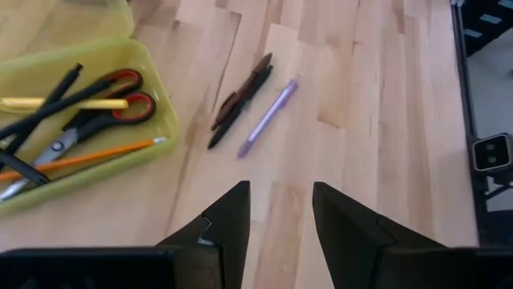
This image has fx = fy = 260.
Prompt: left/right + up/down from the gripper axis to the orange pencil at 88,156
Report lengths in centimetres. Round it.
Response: Left: 19 centimetres, down: 5 centimetres.

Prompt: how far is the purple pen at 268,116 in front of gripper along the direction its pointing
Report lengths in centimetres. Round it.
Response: About 23 centimetres.

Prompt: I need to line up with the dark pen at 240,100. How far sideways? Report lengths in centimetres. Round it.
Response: Left: 3 centimetres.

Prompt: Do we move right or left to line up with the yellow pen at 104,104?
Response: Left.

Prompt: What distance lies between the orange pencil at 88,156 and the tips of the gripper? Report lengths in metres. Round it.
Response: About 0.25 metres.

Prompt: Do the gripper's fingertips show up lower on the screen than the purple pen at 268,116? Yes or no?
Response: Yes.

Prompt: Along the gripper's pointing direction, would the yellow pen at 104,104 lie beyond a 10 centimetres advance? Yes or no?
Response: Yes.

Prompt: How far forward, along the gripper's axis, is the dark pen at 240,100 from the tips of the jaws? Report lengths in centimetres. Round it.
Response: About 24 centimetres.

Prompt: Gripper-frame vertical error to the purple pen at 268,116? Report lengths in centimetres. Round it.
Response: Down: 2 centimetres.

